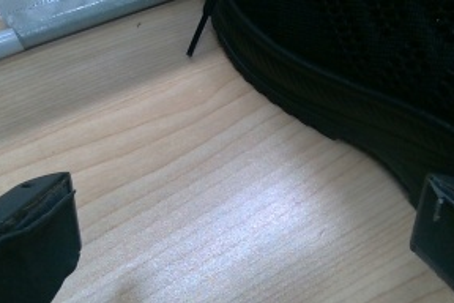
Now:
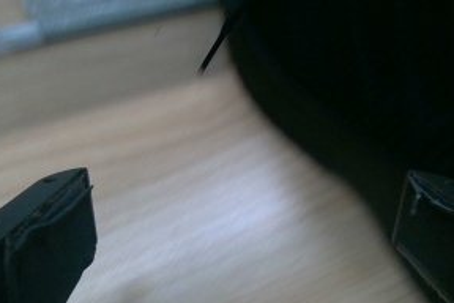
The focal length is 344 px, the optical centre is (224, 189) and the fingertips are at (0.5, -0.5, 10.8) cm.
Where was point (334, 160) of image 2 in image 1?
[341, 128]
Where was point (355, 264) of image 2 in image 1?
[383, 232]
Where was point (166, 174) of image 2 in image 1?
[163, 163]
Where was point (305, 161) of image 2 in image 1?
[307, 134]
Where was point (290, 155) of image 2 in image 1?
[291, 129]
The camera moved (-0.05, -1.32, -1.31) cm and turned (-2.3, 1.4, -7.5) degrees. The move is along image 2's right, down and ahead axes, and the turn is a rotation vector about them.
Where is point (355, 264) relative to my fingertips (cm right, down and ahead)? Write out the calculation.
Same point in image 1: (383, 232)
Lens distortion: small
Without the rotation = (383, 232) rotated by (2.3, -1.4, 7.5) degrees = (366, 237)
Shift in y = 237 - 264 = -27 px
Pixels from centre = 237 - 189 = 48 px
Depth = (focal length * move down - pixels from centre * move ahead) / shift = (344 * (-1.32) - 48 * (-1.31)) / (-27) = (-454.08 - (-62.88)) / (-27) = -391.2 / (-27) = 14.5 cm
Right of the camera = (x - centre x) * depth / focal length = (355 - 224) * 14.5 / 344 = 5.5 cm
Down from the camera = (y - centre y) * depth / focal length = (264 - 189) * 14.5 / 344 = 3.2 cm
Offset = (right, down, depth) - fingertips = (5.5, 3.2, 14.5) - (0.5, -0.5, 10.8) = (5.0, 3.7, 3.7) cm
Would the fingertips close on that exact spot? no
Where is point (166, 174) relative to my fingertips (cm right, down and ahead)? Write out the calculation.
Same point in image 1: (163, 163)
Lens distortion: small
Without the rotation = (163, 163) rotated by (2.3, -1.4, 7.5) degrees = (159, 141)
Shift in y = 141 - 174 = -33 px
Pixels from centre = 141 - 189 = -48 px
Depth = (focal length * move down - pixels from centre * move ahead) / shift = (344 * (-1.32) - (-48) * (-1.31)) / (-33) = (-454.08 - 62.88) / (-33) = -516.96 / (-33) = 15.7 cm
Right of the camera = (x - centre x) * depth / focal length = (166 - 224) * 15.7 / 344 = -2.6 cm
Down from the camera = (y - centre y) * depth / focal length = (174 - 189) * 15.7 / 344 = -0.7 cm
Offset = (right, down, depth) - fingertips = (-2.6, -0.7, 15.7) - (0.5, -0.5, 10.8) = (-3.1, -0.2, 4.9) cm
Would the fingertips close on that exact spot? no
